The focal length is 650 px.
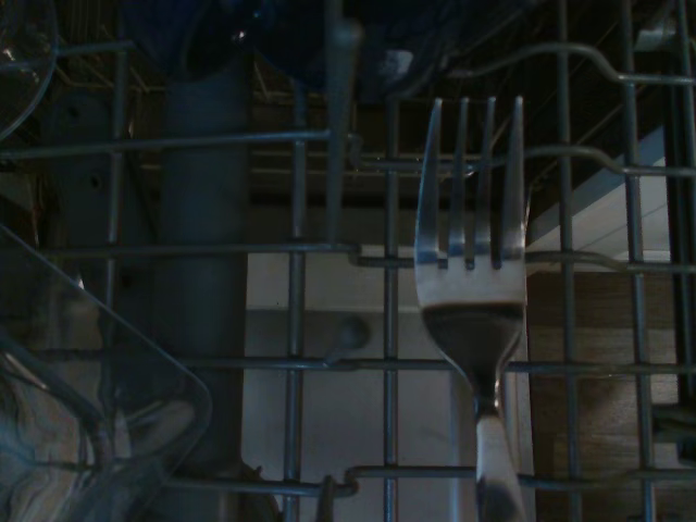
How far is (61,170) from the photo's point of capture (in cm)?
22.2

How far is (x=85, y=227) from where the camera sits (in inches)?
8.71

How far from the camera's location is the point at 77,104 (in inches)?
8.82

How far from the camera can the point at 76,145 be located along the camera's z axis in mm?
197

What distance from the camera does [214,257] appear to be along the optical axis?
0.187 metres

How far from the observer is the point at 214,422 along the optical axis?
18.2 cm

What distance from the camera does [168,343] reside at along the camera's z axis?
0.604 feet

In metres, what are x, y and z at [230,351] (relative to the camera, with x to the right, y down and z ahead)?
(-0.037, 0.025, 0.188)

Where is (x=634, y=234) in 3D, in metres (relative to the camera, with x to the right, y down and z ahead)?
(0.088, -0.010, 0.208)

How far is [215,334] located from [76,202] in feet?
0.251

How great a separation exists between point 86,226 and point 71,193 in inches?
0.49

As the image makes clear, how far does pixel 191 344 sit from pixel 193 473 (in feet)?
0.115

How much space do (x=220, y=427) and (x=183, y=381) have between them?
0.020 meters

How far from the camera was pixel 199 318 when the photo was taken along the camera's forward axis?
0.607ft

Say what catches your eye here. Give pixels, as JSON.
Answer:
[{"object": "tines", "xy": [470, 185]}]
